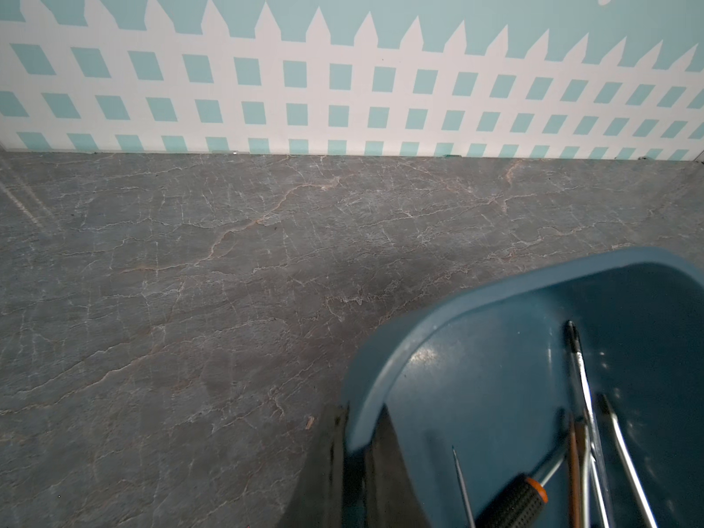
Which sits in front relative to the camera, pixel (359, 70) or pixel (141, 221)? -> Pixel (141, 221).
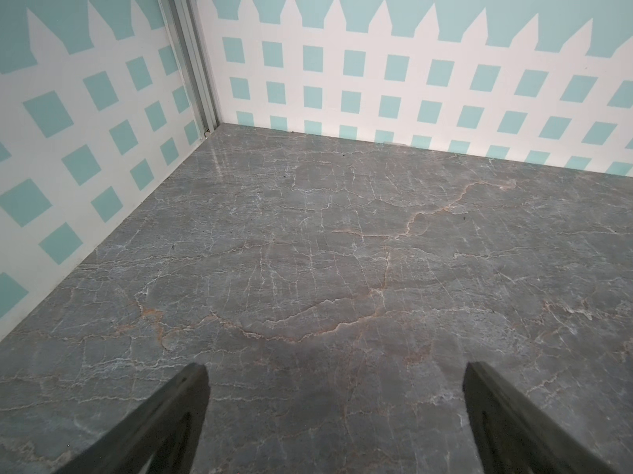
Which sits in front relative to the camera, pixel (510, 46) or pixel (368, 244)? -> Pixel (368, 244).
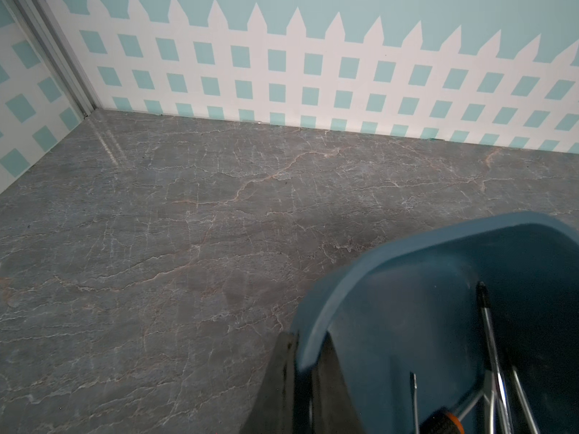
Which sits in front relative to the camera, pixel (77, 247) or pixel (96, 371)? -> Pixel (96, 371).
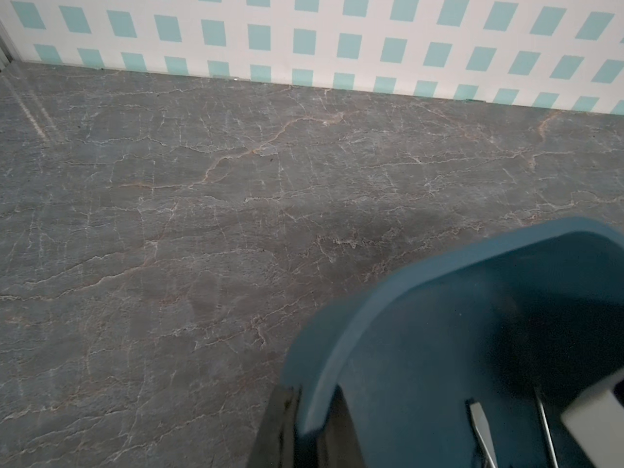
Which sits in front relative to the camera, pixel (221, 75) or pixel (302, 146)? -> Pixel (302, 146).
